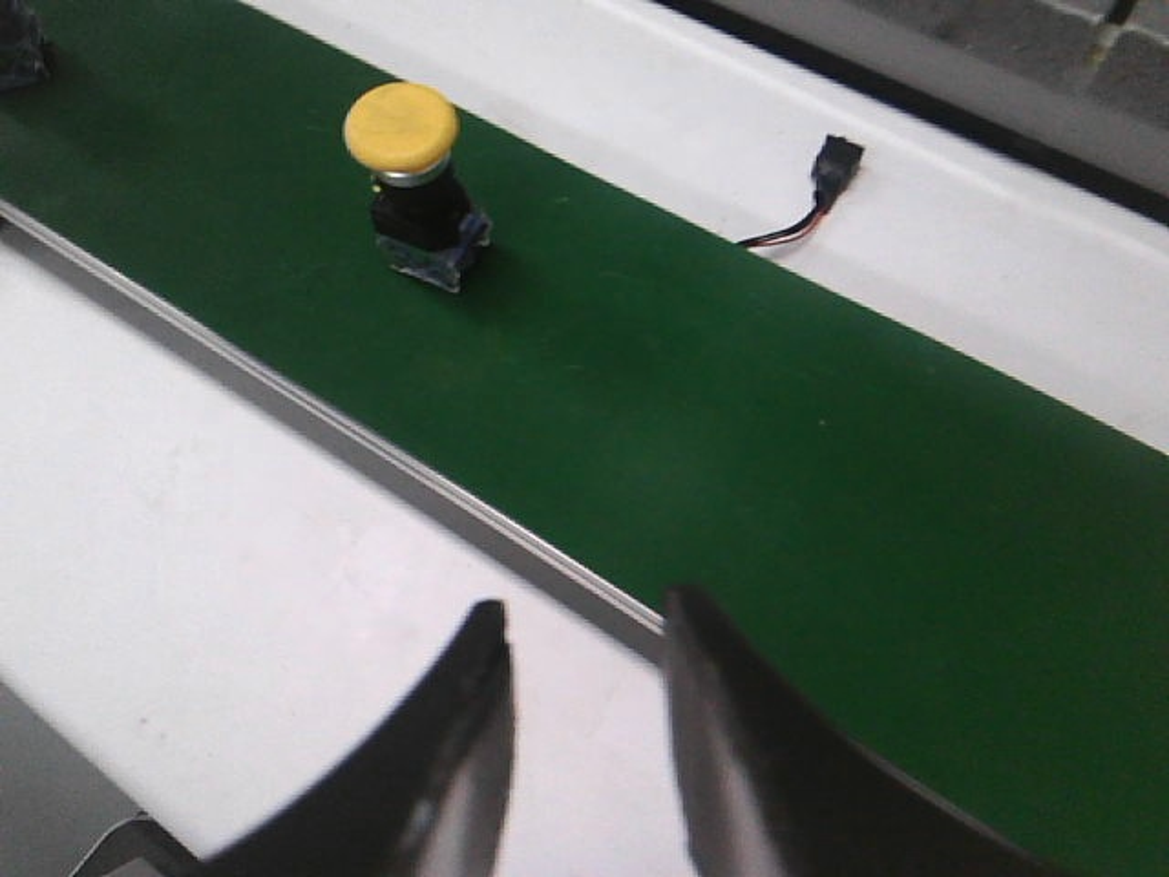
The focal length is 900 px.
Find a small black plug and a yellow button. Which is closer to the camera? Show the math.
Small black plug: pixel (837, 159), depth ≈ 45.1 cm
Yellow button: pixel (399, 126), depth ≈ 29.2 cm
Compare the depths: 29.2 < 45.1
Answer: yellow button
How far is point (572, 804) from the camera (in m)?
0.337
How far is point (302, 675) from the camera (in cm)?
35.9
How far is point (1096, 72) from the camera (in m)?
0.397
